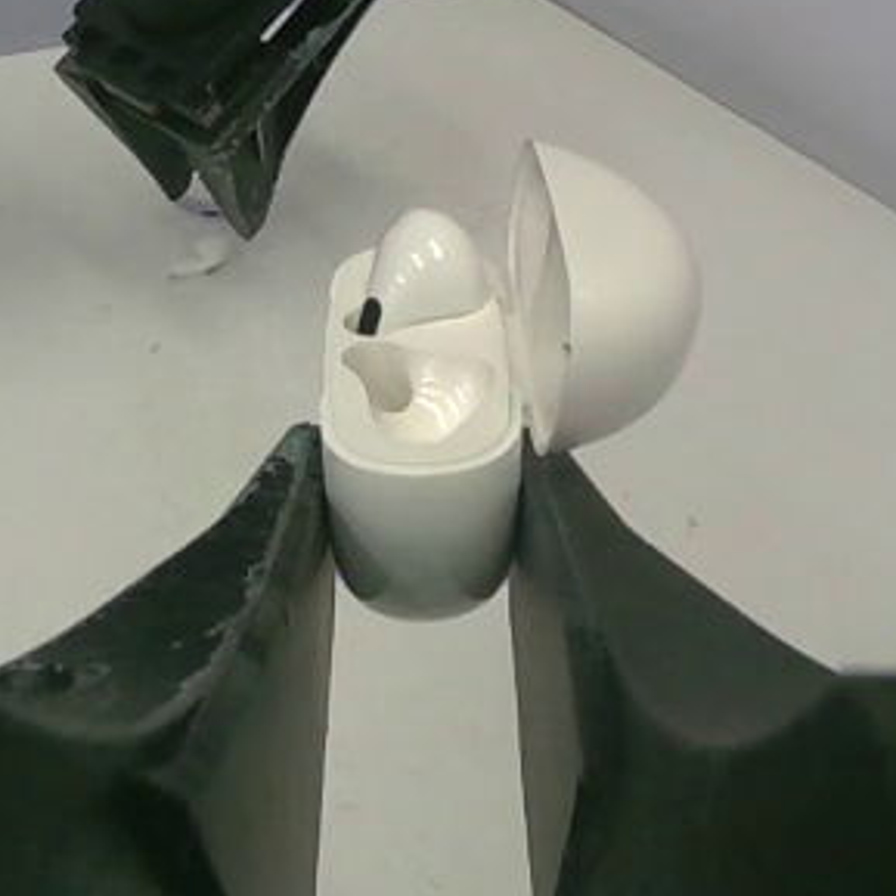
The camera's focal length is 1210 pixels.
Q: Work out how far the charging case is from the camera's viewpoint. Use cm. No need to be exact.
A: 11 cm.
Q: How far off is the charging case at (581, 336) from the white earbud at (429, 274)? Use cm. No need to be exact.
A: 3 cm.
